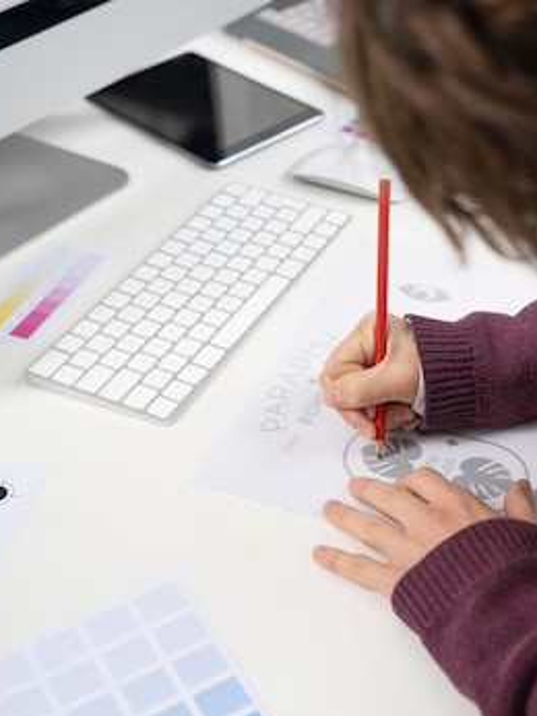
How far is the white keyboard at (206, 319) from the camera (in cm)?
77.9
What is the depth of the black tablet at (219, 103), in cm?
99.7
